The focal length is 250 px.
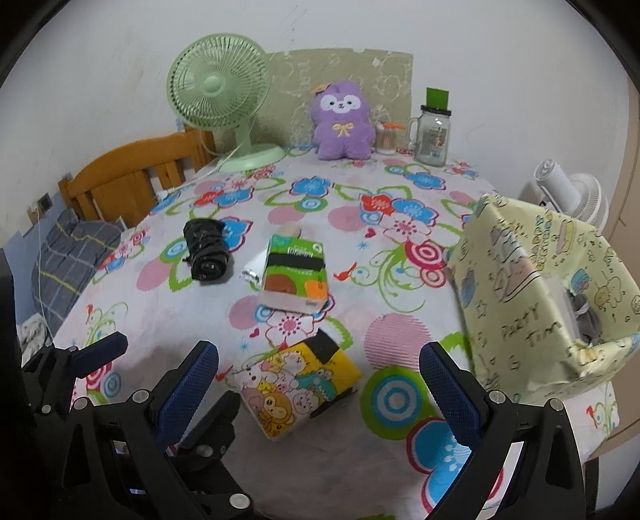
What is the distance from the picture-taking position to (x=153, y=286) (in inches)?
9.94

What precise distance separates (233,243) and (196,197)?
211mm

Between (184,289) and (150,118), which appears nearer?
(184,289)

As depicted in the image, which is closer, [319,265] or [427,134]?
[319,265]

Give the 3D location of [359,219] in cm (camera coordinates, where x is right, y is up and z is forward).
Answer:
(5.6, 7.4, 32.3)

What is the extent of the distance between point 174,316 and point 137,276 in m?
0.115

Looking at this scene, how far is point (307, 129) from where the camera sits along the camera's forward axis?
595 mm

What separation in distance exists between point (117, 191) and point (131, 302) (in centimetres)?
81.1

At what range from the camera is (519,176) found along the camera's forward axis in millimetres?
566

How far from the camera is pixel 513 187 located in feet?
1.968

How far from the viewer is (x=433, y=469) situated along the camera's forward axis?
112mm

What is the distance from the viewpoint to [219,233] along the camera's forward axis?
0.281 meters

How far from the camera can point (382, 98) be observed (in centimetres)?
51.0

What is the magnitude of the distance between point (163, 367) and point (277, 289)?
12.9 centimetres

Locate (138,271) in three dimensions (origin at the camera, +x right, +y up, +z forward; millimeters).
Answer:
(-248, 4, 275)

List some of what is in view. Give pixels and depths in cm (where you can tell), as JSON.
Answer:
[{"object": "white fan", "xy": [567, 196]}, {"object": "green tissue pack", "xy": [296, 275], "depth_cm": 20.9}, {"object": "yellow cartoon tissue pack", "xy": [296, 388], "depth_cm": 14.3}, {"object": "rolled black cloth", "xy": [208, 256], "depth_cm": 23.4}, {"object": "yellow-green party box", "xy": [532, 288]}]

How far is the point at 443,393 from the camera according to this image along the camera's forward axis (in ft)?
0.265

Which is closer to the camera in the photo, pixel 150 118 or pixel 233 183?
pixel 233 183
